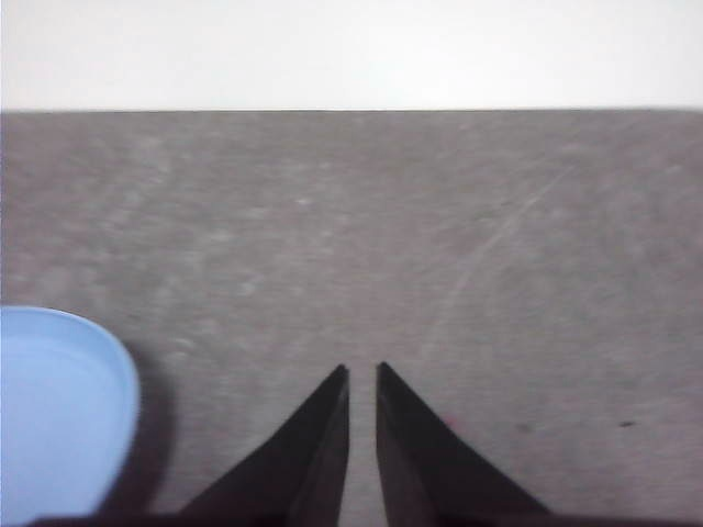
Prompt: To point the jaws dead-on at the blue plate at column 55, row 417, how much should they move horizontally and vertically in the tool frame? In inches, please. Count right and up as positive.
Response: -6.1, -3.6

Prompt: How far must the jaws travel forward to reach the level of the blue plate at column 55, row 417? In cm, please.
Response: 10.2

